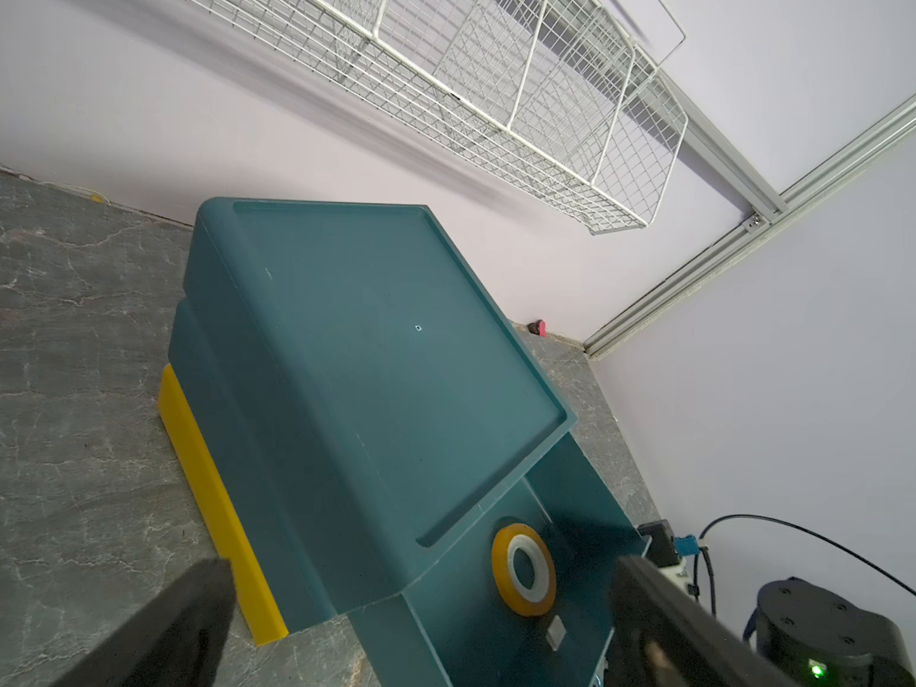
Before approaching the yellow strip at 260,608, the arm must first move 10.7 centimeters to the left and 18.6 centimeters down.
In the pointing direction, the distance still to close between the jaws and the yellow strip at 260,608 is 11.1 centimeters.
